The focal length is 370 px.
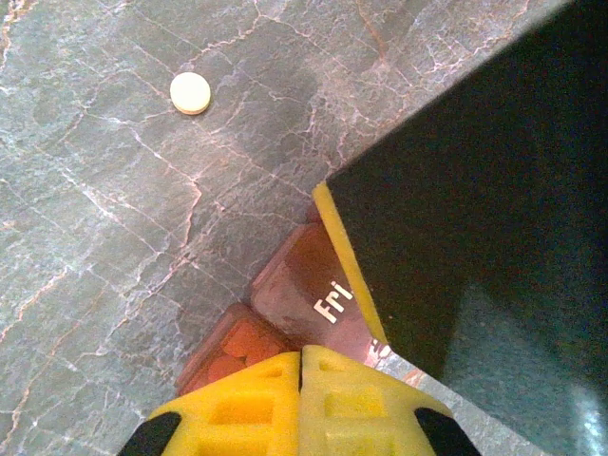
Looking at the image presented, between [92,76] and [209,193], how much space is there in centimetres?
4.6

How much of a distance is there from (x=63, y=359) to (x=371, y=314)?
0.087 metres

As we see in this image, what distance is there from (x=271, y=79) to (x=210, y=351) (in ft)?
0.273

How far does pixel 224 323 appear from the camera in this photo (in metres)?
0.104

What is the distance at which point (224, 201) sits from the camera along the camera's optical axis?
113 mm

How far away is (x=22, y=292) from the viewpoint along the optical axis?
0.325 ft

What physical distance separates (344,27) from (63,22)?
3.32 inches

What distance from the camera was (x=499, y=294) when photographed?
44 millimetres

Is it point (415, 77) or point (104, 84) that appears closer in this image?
point (104, 84)

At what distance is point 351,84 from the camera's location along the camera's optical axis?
0.408 feet

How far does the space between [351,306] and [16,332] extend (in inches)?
3.51

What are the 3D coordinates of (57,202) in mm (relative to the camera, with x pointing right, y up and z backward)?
(-66, 7, -102)

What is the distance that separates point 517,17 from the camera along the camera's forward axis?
5.59 inches

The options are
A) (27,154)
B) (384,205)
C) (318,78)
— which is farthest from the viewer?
(318,78)

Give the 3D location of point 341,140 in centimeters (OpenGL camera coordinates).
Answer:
(1.4, 2.9, -12.3)

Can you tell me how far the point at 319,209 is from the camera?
0.203ft

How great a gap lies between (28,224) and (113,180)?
0.081ft

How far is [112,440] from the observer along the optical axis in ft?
0.339

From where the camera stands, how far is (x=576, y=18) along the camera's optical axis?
0.028m

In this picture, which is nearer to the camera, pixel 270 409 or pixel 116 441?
pixel 270 409

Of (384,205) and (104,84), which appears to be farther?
(104,84)

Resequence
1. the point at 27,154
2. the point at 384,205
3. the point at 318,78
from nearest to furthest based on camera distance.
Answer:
the point at 384,205 → the point at 27,154 → the point at 318,78

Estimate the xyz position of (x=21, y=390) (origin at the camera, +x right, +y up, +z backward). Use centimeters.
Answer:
(-7.4, -4.3, -9.8)
